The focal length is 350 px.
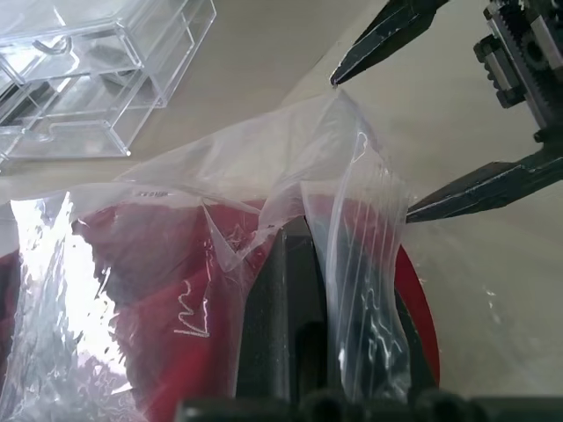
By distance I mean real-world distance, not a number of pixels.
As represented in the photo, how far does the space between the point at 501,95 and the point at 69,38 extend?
27.1 centimetres

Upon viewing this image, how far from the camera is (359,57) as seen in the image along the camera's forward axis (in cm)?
15.4

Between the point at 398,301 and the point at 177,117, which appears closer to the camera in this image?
the point at 398,301

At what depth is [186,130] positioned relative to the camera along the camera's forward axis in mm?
269

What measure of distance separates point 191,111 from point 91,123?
79 mm

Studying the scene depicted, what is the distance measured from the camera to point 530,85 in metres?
0.13

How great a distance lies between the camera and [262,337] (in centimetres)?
6.1

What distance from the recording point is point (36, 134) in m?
0.28

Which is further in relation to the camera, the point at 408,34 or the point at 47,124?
the point at 47,124

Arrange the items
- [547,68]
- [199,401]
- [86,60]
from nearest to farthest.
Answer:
[199,401]
[547,68]
[86,60]

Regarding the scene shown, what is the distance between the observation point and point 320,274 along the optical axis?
2.71 inches

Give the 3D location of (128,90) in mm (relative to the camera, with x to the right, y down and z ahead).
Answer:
(-125, -100, 280)

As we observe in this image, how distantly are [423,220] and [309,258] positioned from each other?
0.10 meters

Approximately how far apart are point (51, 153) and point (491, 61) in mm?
320

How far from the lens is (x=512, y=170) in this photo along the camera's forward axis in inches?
5.09

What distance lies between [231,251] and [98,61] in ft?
0.75

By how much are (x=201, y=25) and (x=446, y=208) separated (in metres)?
0.34

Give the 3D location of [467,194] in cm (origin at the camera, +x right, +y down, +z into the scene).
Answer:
(7.4, -0.7, 13.7)

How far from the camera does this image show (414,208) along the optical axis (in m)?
0.15

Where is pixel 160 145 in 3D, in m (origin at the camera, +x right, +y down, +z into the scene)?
(-0.093, -0.051, 0.264)

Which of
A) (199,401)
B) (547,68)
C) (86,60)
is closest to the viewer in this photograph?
(199,401)

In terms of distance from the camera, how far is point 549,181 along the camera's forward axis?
12.7cm

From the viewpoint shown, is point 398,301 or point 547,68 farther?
point 547,68
